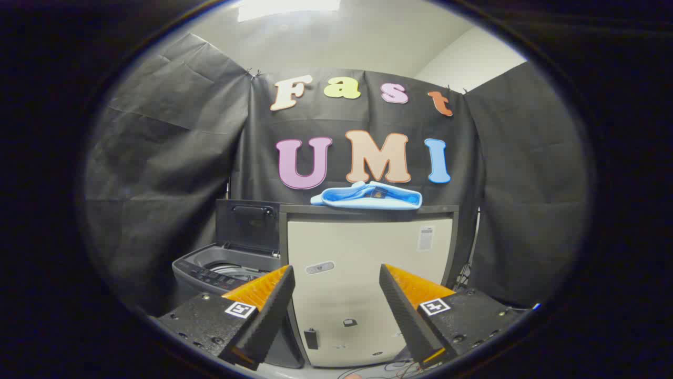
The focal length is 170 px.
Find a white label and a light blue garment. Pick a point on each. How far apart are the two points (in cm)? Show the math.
White label: pixel (426, 237), depth ≈ 33.2 cm
Light blue garment: pixel (368, 196), depth ≈ 32.7 cm
Difference across the image ≈ 16.7 cm
Depth difference = 33.2 − 32.7 = 0.5 cm
Straight-line distance = √(difference across the image² + depth difference²) = √(16.7² + 0.5²) = 16.7 cm
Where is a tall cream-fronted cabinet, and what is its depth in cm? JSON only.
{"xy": [368, 273], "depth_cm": 32.0}
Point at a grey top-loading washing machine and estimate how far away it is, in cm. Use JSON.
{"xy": [221, 271], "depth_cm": 50.9}
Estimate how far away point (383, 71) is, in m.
1.015
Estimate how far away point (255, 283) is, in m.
0.099
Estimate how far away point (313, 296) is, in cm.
31.0
